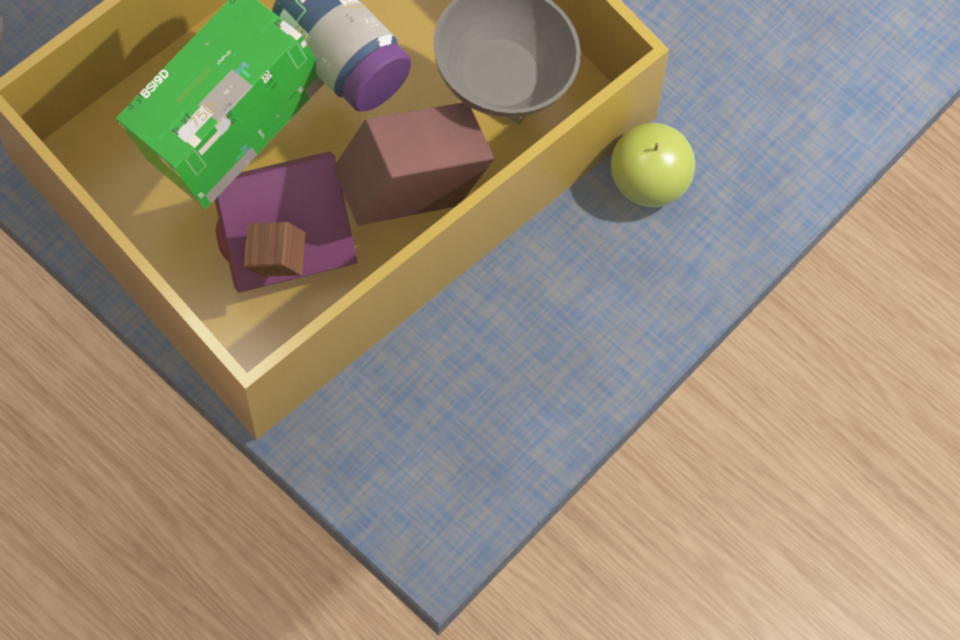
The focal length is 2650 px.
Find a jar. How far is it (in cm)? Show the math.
Pixel: (349, 49)
Opposite edges: (316, 65), (369, 12)
Span in pixels = √((369 - 316)² + (65 - 12)²) = 75 px
True span ≈ 5.5 cm
Distance from the camera = focal length · true span / span in pixels = 2650 · 5.5 / 75 = 194.3 cm
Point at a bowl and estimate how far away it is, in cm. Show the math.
Pixel: (506, 54)
Opposite edges: (435, 59), (579, 59)
Span in pixels = 579 - 435 = 144 px
True span ≈ 10.6 cm
Distance from the camera = focal length · true span / span in pixels = 2650 · 10.6 / 144 = 195.1 cm
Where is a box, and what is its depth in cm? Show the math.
Pixel: (293, 202)
Opposite edges: (223, 236), (345, 207)
Span in pixels = √((345 - 223)² + (236 - 207)²) = 125 px
True span ≈ 9.4 cm
Distance from the camera = focal length · true span / span in pixels = 2650 · 9.4 / 125 = 199.3 cm
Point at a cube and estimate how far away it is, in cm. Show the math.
Pixel: (274, 249)
Opposite edges: (245, 249), (303, 249)
Span in pixels = 303 - 245 = 58 px
True span ≈ 4.3 cm
Distance from the camera = focal length · true span / span in pixels = 2650 · 4.3 / 58 = 196.5 cm
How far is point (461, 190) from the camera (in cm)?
196.4
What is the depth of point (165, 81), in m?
1.89
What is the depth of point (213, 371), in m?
1.91
